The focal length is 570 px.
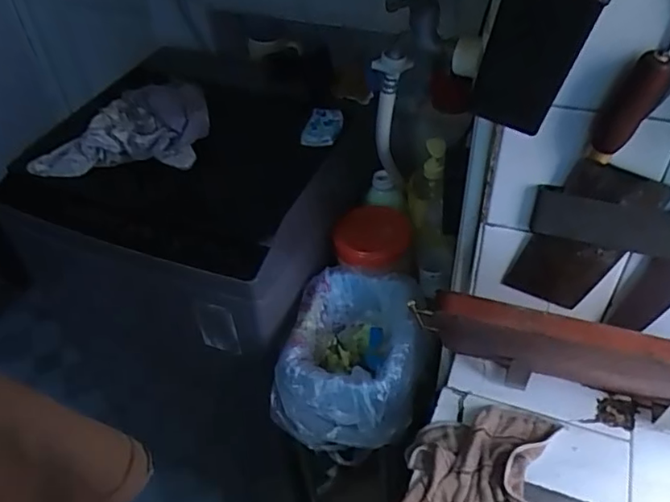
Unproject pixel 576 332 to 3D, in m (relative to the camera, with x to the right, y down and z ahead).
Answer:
(0.214, 0.072, 0.500)

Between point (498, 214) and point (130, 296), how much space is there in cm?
143.4

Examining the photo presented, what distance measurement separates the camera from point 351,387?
0.758 meters

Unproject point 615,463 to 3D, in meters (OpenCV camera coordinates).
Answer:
(0.322, 0.244, 0.645)

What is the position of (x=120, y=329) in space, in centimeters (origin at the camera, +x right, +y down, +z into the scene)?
(-66.2, 24.2, 175.7)

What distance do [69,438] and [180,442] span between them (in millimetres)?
1019

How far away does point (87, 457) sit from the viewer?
1.109 feet

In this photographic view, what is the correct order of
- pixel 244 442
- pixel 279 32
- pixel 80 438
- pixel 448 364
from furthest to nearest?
1. pixel 244 442
2. pixel 279 32
3. pixel 448 364
4. pixel 80 438

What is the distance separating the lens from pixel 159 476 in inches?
50.84

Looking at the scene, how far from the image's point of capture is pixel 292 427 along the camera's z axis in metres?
0.812

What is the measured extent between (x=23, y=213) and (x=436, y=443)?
26.65 inches

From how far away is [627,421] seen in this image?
68.4 centimetres

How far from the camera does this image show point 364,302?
899 millimetres

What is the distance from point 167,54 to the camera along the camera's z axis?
1156 mm

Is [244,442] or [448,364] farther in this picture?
[244,442]

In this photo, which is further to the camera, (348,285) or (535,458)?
(348,285)

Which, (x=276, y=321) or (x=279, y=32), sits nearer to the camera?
(x=276, y=321)

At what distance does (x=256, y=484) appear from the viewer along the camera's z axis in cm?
126.9

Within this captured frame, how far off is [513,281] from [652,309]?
148mm

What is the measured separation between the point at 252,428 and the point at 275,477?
0.124 m

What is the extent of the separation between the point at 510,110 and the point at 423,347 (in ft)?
1.415

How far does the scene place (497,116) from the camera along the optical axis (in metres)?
0.487

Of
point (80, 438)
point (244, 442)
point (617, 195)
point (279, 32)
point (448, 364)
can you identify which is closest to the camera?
point (80, 438)
